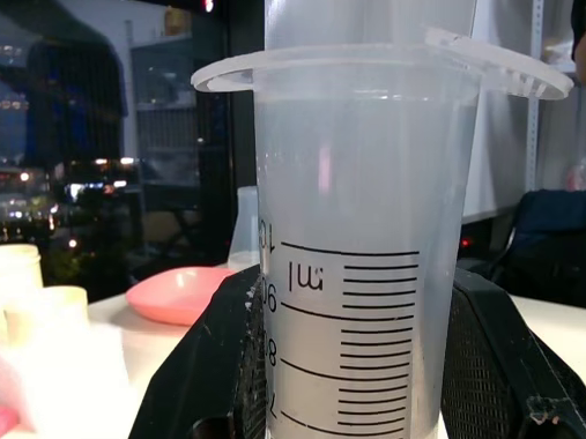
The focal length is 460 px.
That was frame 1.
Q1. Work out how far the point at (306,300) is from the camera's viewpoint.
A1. Close to 73 mm.

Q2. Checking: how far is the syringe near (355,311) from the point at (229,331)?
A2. 20 mm or so.

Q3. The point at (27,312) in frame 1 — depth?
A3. 371 mm.

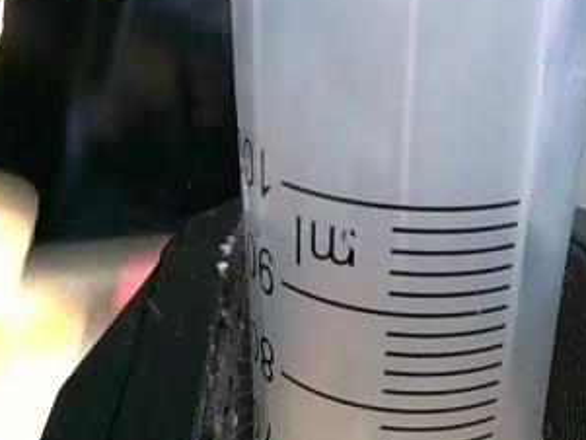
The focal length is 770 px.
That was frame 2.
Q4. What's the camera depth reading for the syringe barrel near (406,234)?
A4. The camera is 70 mm from the syringe barrel near (406,234).

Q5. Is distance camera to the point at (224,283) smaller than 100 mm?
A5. Yes

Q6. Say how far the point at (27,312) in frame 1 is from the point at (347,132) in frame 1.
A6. Somewhere around 388 mm.

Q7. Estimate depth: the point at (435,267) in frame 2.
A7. Estimated at 71 mm.

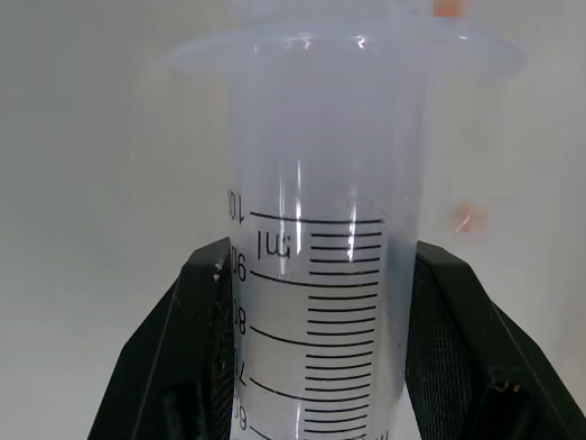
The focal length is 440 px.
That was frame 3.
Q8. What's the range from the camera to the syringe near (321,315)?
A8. 79 mm from the camera.

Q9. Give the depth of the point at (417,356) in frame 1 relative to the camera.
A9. About 74 mm.

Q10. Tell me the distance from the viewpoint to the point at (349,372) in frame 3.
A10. 82 mm or so.

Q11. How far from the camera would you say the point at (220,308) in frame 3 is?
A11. Approximately 78 mm.

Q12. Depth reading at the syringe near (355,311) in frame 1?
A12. Around 70 mm.

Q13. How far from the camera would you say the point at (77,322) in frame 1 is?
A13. Somewhere near 382 mm.

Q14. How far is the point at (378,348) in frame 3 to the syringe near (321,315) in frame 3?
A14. Looks like 14 mm.

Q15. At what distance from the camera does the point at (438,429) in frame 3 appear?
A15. Roughly 75 mm.

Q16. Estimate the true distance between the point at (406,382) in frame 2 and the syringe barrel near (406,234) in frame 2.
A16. My estimate is 16 mm.

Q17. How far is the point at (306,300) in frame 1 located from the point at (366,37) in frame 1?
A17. roughly 41 mm

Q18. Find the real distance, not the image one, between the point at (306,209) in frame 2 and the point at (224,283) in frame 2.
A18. ~12 mm

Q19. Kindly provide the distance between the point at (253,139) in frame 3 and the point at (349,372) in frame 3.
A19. It comes to 46 mm.

